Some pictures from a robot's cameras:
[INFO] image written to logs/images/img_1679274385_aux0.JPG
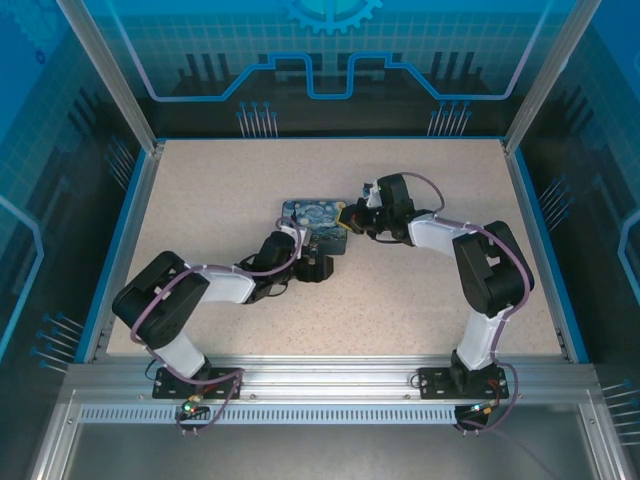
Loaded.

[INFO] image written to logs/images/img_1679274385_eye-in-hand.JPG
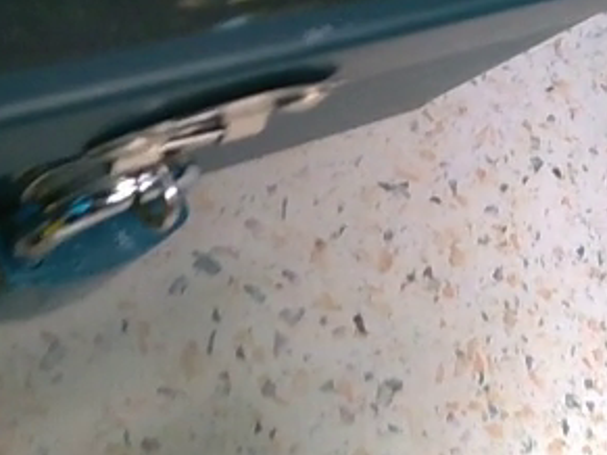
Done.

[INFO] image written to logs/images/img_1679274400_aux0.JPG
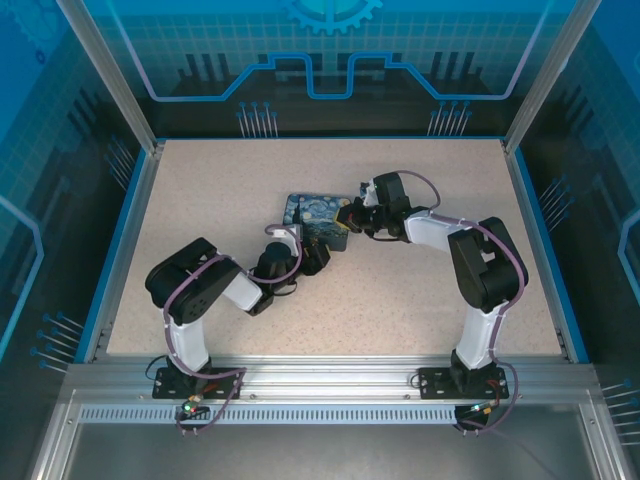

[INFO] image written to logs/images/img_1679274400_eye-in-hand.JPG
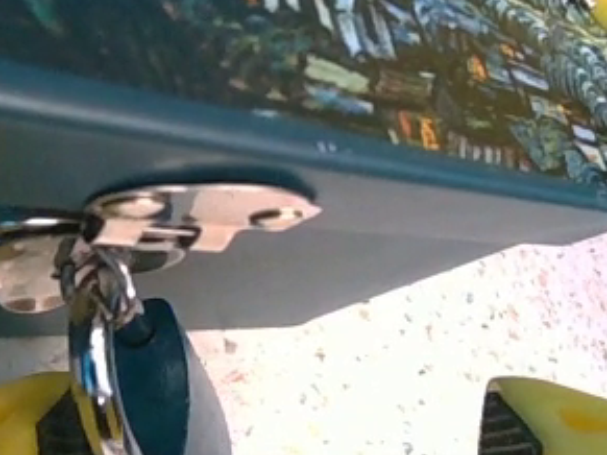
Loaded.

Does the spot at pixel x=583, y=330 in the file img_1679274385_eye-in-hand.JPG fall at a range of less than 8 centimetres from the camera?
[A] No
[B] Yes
A
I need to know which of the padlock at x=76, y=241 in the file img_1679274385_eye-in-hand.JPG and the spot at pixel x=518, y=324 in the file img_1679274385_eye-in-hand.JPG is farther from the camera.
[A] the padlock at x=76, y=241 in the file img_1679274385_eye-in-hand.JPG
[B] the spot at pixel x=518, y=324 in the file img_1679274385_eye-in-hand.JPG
B
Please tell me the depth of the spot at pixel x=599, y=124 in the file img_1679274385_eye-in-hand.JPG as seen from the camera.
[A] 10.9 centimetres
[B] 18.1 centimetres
B
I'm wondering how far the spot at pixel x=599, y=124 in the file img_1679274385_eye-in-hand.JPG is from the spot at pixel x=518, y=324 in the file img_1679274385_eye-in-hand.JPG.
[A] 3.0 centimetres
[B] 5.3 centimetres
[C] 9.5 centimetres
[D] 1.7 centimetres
B
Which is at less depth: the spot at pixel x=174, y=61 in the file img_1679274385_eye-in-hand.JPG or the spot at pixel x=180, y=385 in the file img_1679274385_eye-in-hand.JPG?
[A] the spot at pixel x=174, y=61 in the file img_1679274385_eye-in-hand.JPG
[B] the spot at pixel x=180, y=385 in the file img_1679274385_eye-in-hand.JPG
A
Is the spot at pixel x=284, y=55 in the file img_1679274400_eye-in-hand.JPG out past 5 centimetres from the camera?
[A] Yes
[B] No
A
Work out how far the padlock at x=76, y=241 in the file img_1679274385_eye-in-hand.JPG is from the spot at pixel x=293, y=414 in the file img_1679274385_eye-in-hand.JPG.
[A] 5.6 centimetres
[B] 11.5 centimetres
A
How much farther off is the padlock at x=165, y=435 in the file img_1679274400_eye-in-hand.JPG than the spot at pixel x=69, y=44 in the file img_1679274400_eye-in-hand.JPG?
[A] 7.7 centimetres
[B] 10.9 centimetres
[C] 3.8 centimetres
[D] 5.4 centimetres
C
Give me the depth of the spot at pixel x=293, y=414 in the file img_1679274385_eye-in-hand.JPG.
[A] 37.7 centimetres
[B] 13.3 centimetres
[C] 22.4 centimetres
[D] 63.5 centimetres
B
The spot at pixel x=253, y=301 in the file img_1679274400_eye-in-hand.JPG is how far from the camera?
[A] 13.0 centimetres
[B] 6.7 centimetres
A
